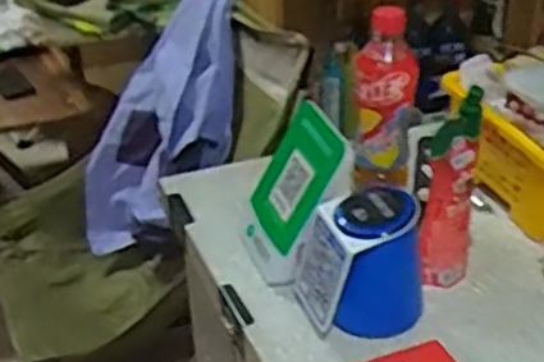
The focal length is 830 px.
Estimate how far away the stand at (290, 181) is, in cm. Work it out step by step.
Edge pixels: (336, 127), (260, 275)
Physical size: about 16.3 cm
Size in pixels = sqrt((336 - 260)^2 + (275 - 127)^2) = 166 px
Depth = focal length * physical size / size in pixels = 830 * 16.3 / 166 = 81.5 cm
